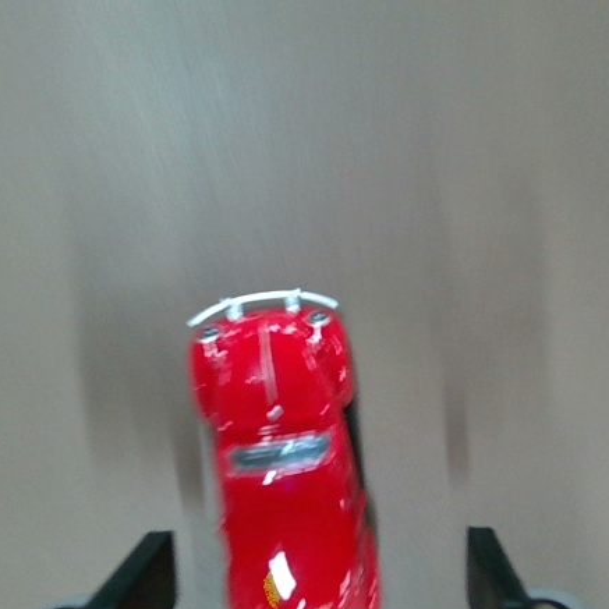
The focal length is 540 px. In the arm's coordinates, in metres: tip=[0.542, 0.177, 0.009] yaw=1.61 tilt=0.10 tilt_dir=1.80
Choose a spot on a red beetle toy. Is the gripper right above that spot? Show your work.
Red beetle toy: at (284, 474)
Where the gripper would land: (322, 544)
Gap right in the picture ≈ -0.011 m
Gap up in the picture ≈ 0.026 m
Picture right, in the arm's axes = (cos(yaw), sin(yaw)) = (cos(1.61), sin(1.61)) = (-0.039, 0.999)
Picture up, in the arm's axes = (-sin(yaw), cos(yaw)) = (-0.999, -0.039)
Move = gap right × picture right + gap up × picture up = -0.011 × (-0.039, 0.999) + 0.026 × (-0.999, -0.039) = (-0.026, -0.012) m
Goal = tip + move = (0.542, 0.177) + (-0.026, -0.012) = (0.516, 0.165) m
Length of the move = √((-0.026)² + (-0.012)²) = 0.029 m
Lined up (within 0.02 m)? 0.029 ≥ 0.02, so no
